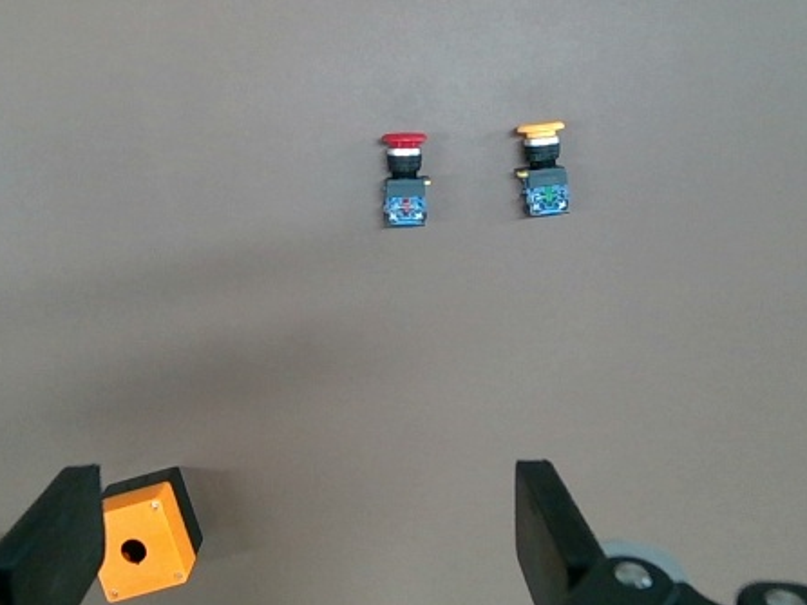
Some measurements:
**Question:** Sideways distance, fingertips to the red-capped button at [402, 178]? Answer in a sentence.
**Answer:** The off-center distance of the red-capped button at [402, 178] from the gripper centerline is 54 millimetres to the right.

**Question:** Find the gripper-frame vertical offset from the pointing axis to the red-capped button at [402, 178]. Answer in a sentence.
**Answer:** The vertical component of the red-capped button at [402, 178]'s offset from the gripper axis, in the wrist image, is 45 millimetres up.

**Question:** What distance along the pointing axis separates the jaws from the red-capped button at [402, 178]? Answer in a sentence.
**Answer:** Moving straight along its axis, the tool tip reaches the level of the red-capped button at [402, 178] after 432 millimetres.

